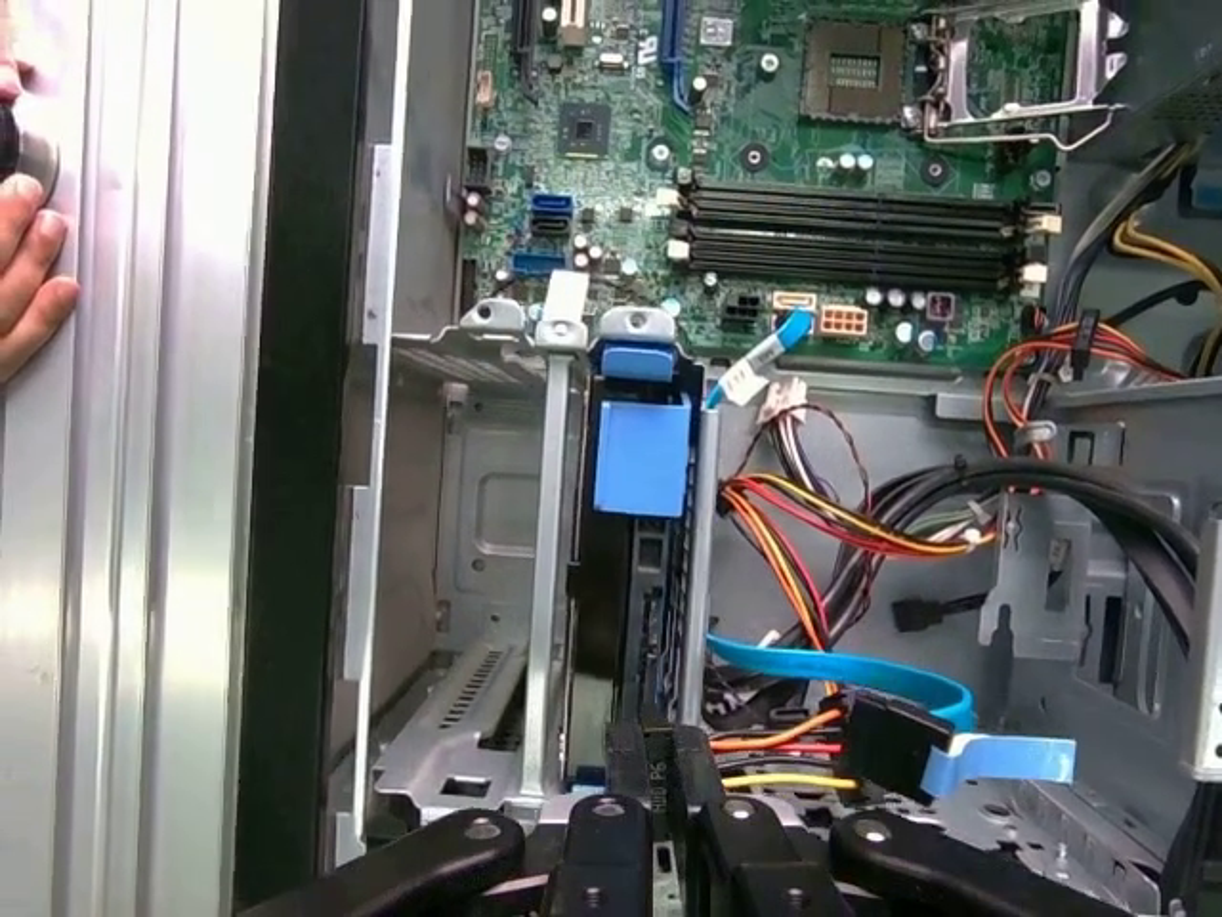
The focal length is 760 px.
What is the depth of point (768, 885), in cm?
8.7
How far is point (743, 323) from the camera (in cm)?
31.2
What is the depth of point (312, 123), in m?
0.161
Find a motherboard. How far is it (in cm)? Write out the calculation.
Location: (722, 157)
Endpoints: (466, 163), (1054, 190)
Span in pixels = sqrt((1054 - 466)^2 + (190 - 163)^2) = 589 px
Actual span: about 24.2 cm
Distance from the camera = focal length * actual span / span in pixels = 760 * 24.2 / 589 = 31.2 cm
